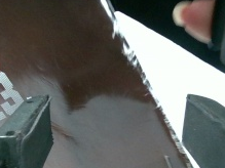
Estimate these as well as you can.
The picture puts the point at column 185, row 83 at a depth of 16 in.
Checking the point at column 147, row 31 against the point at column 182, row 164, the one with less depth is the point at column 182, row 164.
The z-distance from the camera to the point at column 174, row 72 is 17 in.
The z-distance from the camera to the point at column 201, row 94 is 15 in.
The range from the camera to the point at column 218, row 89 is 16 in.
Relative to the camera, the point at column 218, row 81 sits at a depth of 16 in.
